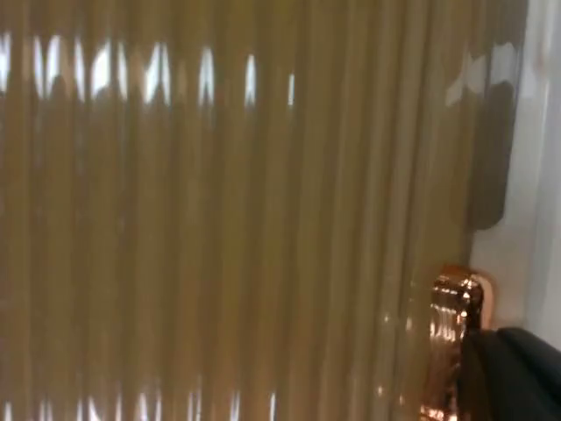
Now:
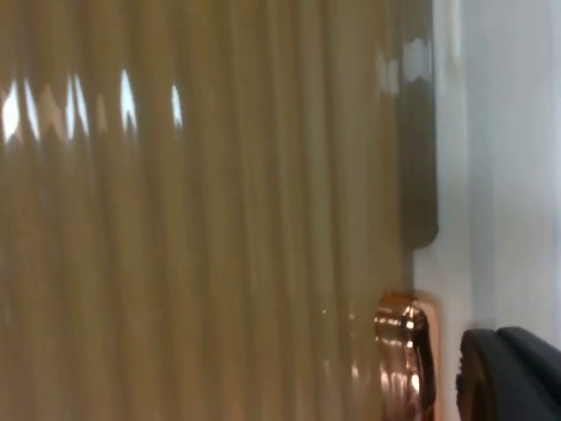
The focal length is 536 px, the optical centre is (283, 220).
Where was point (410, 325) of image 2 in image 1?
[467, 296]
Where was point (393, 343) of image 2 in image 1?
[443, 310]
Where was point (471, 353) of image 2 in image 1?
on the gripper
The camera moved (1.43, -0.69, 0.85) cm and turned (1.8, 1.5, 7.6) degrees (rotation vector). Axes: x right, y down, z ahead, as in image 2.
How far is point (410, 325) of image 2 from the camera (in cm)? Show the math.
Same point in image 1: (467, 296)
Lens distortion: small
Without the rotation = (467, 296) rotated by (-1.8, -1.5, -7.6) degrees = (462, 288)
Disparity in x = 462 - 410 = 52 px
Pixels from centre = 462 - 283 = 179 px
Depth = (focal length * move right - pixels from centre * move ahead) / disparity = (536 * 1.43 - 179 * 0.85) / 52 = (766.48 - 152.15) / 52 = 614.33 / 52 = 11.8 cm
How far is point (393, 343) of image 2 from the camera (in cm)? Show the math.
Same point in image 1: (443, 310)
Lens distortion: small
Without the rotation = (443, 310) rotated by (-1.8, -1.5, -7.6) degrees = (440, 306)
Disparity in x = 440 - 393 = 47 px
Pixels from centre = 440 - 283 = 157 px
Depth = (focal length * move right - pixels from centre * move ahead) / disparity = (536 * 1.43 - 157 * 0.85) / 47 = (766.48 - 133.45) / 47 = 633.03 / 47 = 13.5 cm
